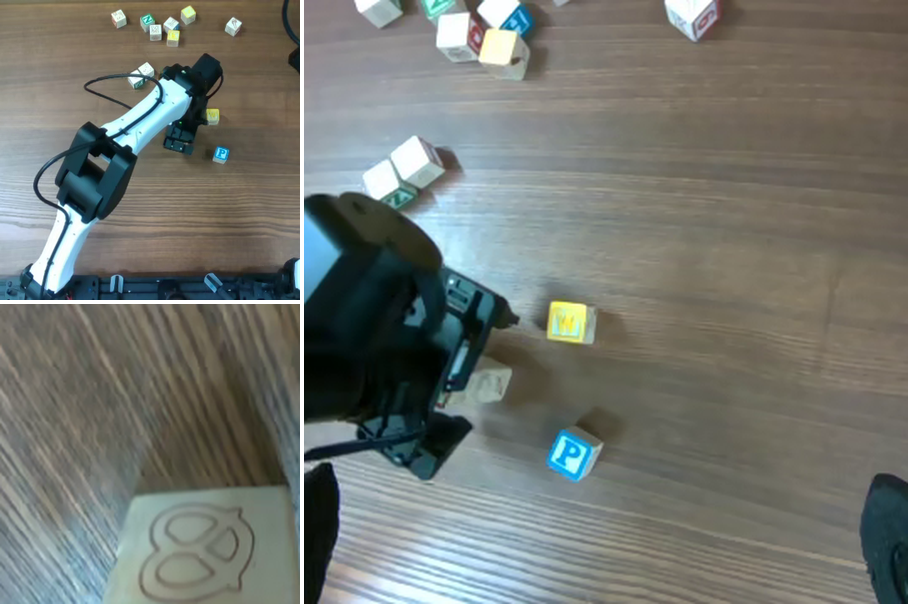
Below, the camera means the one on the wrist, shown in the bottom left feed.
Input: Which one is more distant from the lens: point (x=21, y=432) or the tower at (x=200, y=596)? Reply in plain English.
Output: The more distant is point (x=21, y=432).
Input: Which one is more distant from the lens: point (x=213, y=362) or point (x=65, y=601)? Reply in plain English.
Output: The more distant is point (x=65, y=601).
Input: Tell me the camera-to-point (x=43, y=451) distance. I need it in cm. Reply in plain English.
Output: Looks like 10.3 centimeters.
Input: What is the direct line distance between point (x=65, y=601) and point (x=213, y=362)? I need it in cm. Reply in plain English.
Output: That's roughly 6.4 centimeters.
